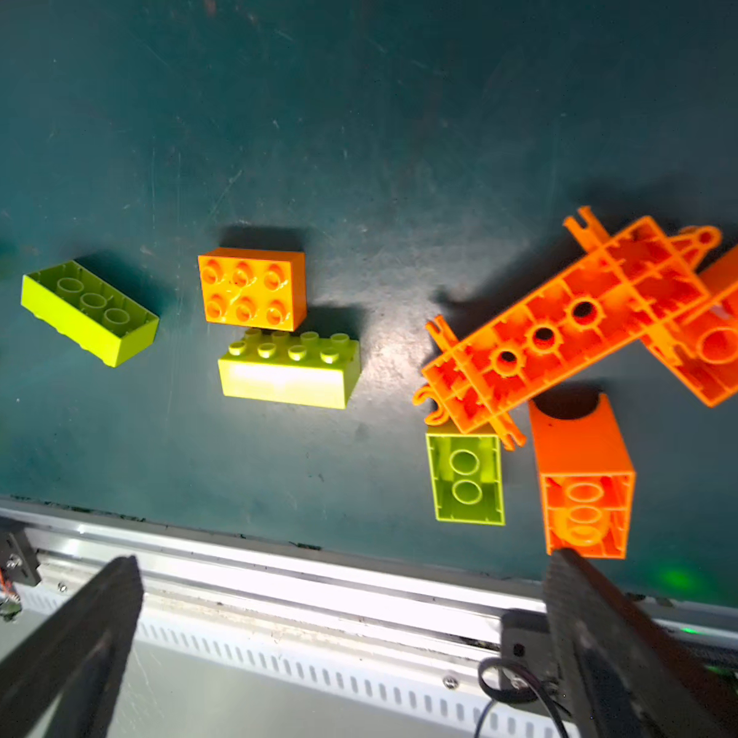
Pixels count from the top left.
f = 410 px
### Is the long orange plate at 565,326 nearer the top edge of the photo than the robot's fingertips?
Yes

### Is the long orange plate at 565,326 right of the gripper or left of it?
Right

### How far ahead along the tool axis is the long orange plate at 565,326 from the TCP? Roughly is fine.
Approx. 9 centimetres

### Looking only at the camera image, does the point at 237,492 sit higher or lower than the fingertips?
Higher

